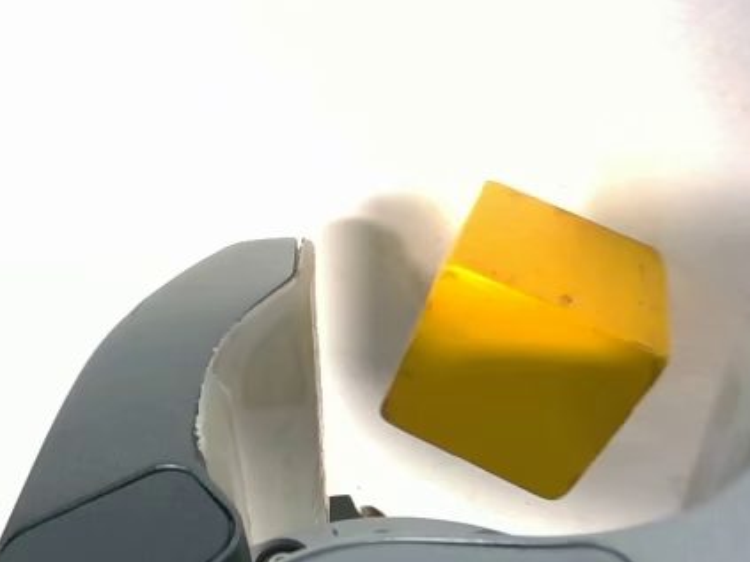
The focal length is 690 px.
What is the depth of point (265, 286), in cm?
10.1
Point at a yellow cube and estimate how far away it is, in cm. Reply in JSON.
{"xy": [538, 346], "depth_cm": 12.1}
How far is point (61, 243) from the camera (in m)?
0.21
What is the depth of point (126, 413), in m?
0.08
